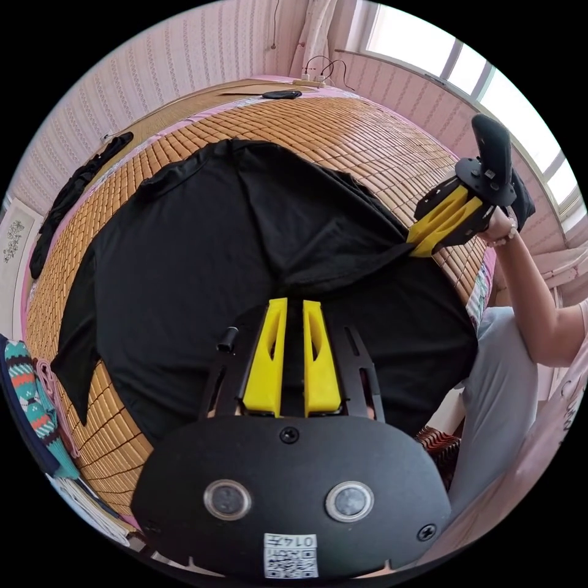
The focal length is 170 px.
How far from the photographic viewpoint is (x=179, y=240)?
7.55 inches

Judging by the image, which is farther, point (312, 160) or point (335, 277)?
point (312, 160)

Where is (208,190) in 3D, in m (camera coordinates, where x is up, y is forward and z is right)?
(0.172, 0.217, -0.137)

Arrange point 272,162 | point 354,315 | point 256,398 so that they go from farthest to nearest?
point 272,162 > point 354,315 > point 256,398

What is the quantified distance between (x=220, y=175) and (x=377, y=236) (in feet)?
0.873

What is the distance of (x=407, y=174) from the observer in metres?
0.268

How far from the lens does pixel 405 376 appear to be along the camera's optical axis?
0.535 feet

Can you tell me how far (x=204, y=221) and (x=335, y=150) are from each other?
0.969ft

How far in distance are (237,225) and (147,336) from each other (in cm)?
17.8

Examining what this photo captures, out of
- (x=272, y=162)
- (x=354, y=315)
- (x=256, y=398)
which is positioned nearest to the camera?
(x=256, y=398)

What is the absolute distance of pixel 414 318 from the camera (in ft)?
0.599

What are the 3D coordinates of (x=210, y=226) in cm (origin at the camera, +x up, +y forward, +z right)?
(9.8, 20.0, -11.4)

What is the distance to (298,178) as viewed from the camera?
0.224 metres

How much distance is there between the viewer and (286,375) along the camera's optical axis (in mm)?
155

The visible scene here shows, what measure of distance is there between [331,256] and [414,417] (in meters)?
0.227

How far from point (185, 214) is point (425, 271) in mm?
356

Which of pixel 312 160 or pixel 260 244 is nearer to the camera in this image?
pixel 260 244

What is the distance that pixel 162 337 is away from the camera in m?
0.157

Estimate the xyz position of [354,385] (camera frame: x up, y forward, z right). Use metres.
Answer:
(-0.036, 0.066, 0.025)

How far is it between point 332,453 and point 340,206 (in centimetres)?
25.5

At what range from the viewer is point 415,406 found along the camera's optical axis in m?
0.154

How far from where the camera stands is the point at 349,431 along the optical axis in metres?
0.045

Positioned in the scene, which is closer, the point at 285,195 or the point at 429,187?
the point at 285,195
